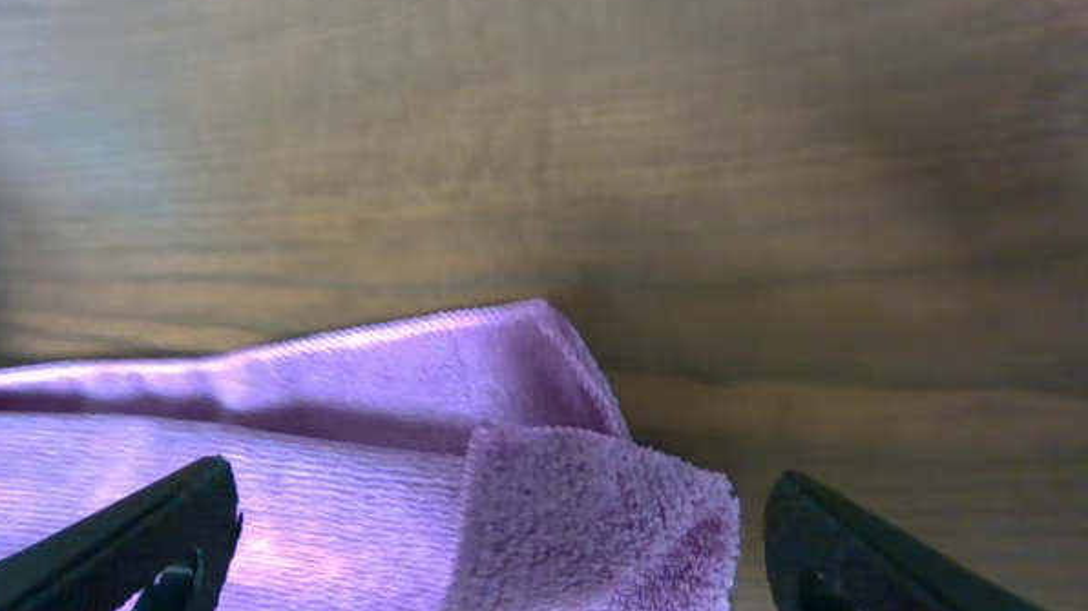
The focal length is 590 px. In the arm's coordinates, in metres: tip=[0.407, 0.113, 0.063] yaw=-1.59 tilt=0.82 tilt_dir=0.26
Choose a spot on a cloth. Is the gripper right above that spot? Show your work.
Cloth: pixel (344, 427)
Where the gripper would land: (545, 515)
Offset right in the image ≈ -0.071 m
Offset up in the image ≈ 0.026 m
Image right, in the arm's axes = (cos(yaw), sin(yaw)) = (cos(-1.59), sin(-1.59)) = (-0.019, -1.000)
Image up, in the arm's axes = (-sin(yaw), cos(yaw)) = (1.000, -0.019)
Move = offset right × image right + offset up × image up = -0.071 × (-0.019, -1.000) + 0.026 × (1.000, -0.019) = (0.027, 0.071) m
Target = tip + move = (0.407, 0.113) + (0.027, 0.071) = (0.434, 0.184) m
Distance to move = √(0.027² + 0.071²) = 0.076 m
Lined up (within 0.02 m)? 0.076 ≥ 0.02, so no
